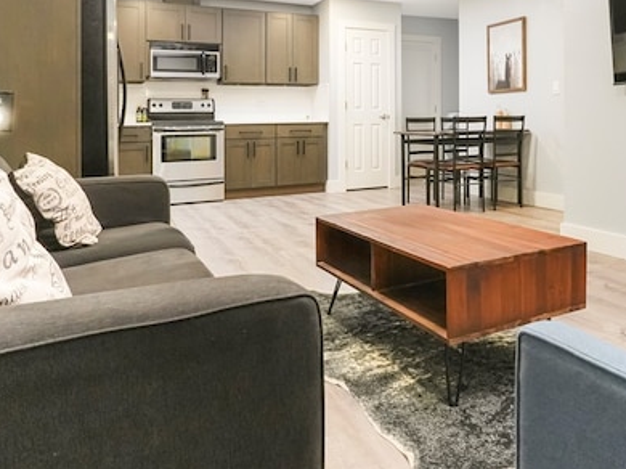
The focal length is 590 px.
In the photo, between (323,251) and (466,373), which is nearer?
(466,373)

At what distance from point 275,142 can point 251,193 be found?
2.22 feet

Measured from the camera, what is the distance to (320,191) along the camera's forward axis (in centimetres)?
752

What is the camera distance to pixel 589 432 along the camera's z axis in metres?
0.72

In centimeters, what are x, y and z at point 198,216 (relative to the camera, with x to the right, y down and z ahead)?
(-106, -18, 576)

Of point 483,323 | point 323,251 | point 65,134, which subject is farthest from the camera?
point 65,134

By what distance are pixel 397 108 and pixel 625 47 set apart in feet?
14.6

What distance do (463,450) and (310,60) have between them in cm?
651

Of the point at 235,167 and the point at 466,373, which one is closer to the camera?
the point at 466,373

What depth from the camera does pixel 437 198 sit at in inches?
209

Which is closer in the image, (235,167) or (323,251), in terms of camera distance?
(323,251)

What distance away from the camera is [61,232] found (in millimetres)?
2199

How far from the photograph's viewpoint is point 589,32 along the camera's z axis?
3.67 metres

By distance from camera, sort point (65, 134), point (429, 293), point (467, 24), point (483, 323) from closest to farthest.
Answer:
1. point (483, 323)
2. point (429, 293)
3. point (65, 134)
4. point (467, 24)

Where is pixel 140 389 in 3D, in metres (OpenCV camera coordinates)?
(-0.22, 0.20, 0.82)

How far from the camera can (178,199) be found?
263 inches

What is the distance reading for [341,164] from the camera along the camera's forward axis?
742 centimetres

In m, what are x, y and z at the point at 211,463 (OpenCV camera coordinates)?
(-0.14, 0.32, 0.88)

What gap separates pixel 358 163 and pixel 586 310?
514 cm

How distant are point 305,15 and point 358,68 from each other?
3.06ft

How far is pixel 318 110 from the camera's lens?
7.67 meters

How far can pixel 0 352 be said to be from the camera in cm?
75

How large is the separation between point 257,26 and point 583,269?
6038 millimetres
